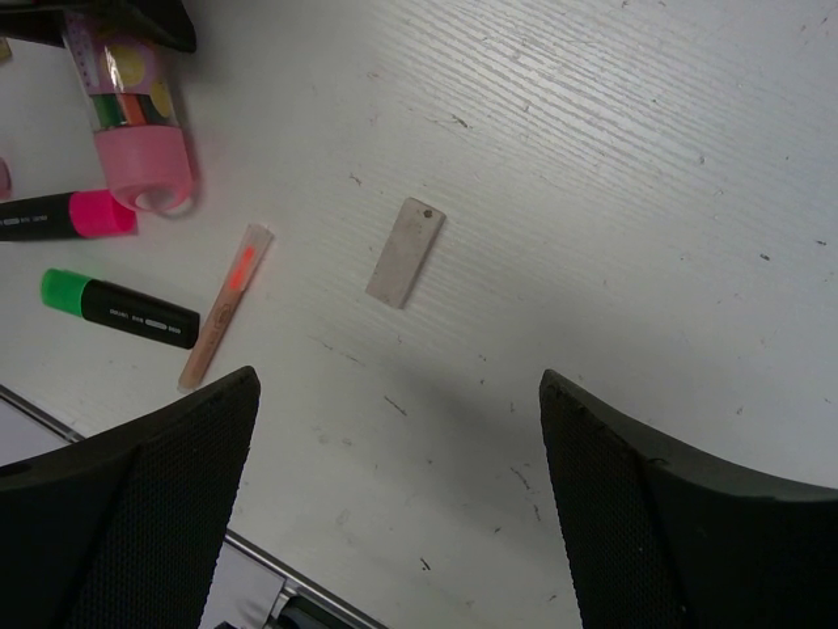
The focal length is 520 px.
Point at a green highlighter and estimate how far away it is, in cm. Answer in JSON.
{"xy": [122, 311], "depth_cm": 31.0}
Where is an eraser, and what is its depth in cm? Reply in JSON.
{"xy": [403, 253], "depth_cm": 26.0}
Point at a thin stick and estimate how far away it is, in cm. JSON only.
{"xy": [225, 305], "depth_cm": 29.7}
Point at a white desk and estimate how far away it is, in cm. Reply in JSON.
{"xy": [629, 157], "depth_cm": 23.3}
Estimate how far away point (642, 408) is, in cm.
25.6
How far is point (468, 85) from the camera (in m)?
0.244
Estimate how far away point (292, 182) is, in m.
0.277
